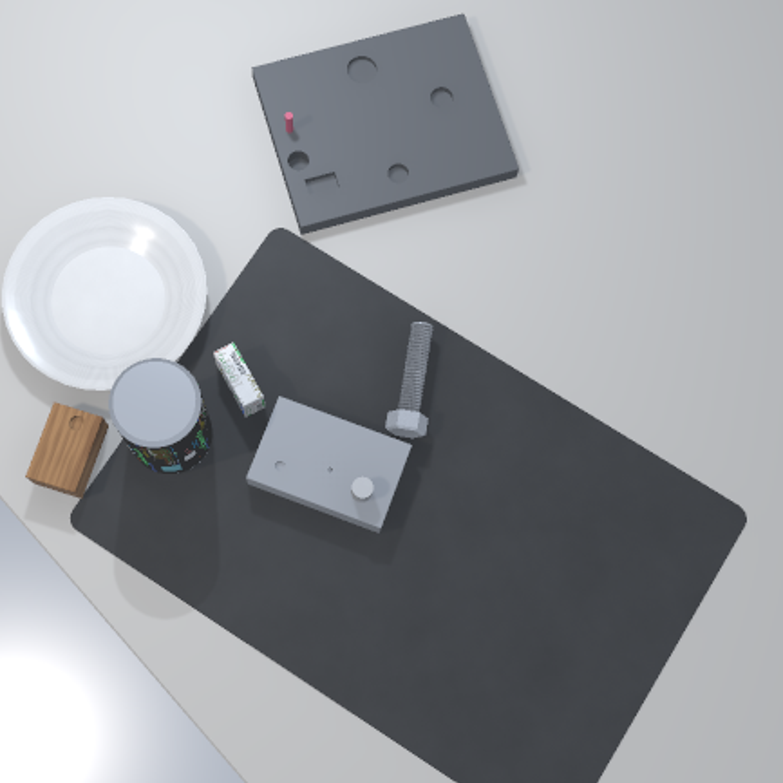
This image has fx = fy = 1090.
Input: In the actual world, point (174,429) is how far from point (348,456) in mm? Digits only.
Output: 163
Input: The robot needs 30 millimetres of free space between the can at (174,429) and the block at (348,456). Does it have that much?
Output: Yep.
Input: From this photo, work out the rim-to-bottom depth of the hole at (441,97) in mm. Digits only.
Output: 7
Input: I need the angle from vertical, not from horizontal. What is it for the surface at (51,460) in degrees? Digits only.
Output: 90
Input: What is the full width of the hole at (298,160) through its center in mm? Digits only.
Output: 20
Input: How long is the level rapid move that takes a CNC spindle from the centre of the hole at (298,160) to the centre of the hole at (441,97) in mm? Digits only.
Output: 150
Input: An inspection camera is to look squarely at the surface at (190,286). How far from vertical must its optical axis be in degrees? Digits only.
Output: 30
